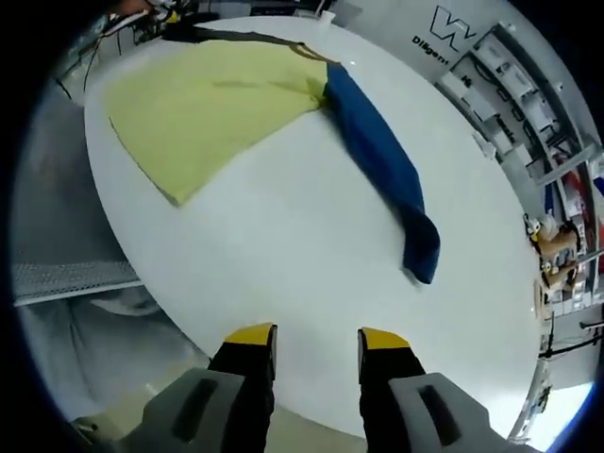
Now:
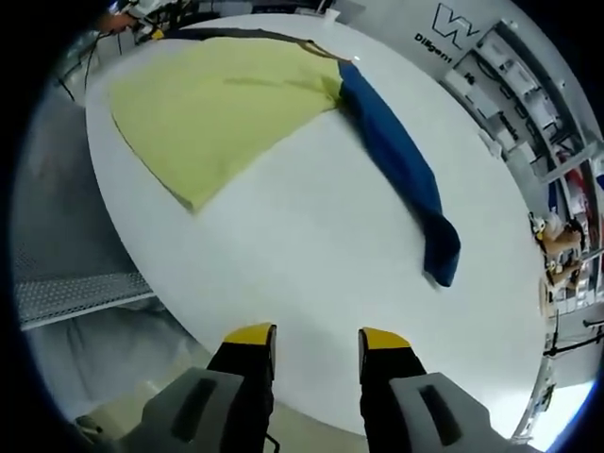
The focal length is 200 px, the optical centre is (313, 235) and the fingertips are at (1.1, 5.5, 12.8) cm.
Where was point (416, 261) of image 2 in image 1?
[396, 258]
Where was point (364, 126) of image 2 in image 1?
[346, 127]
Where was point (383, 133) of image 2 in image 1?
[365, 133]
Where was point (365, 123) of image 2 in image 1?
[347, 123]
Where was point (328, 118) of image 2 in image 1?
[311, 118]
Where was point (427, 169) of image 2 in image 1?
[410, 167]
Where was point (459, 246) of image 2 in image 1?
[439, 242]
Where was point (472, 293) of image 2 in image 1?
[458, 291]
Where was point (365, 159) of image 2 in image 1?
[346, 158]
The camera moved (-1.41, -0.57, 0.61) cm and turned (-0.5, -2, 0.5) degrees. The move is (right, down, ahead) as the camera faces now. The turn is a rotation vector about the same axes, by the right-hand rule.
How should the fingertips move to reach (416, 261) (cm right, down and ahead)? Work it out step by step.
Same point in image 1: (396, 258)
Lens distortion: too large to triangulate
Depth by eye ≈ 18.3 cm
Right of the camera ≈ 10.5 cm
Down from the camera ≈ 2.7 cm
From the fingertips = (right, down, depth) - fingertips = (10.5, 2.7, 18.3) - (1.1, 5.5, 12.8) = (9.4, -2.8, 5.5) cm
Between the fingers? no
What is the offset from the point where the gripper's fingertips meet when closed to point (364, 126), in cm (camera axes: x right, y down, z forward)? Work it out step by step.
Same point in image 1: (346, 127)
Lens distortion: too large to triangulate
Depth by eye ≈ 20.4 cm
Right of the camera ≈ 6.0 cm
Down from the camera ≈ -12.7 cm
From the fingertips = (right, down, depth) - fingertips = (6.0, -12.7, 20.4) - (1.1, 5.5, 12.8) = (4.9, -18.2, 7.6) cm
Between the fingers? no
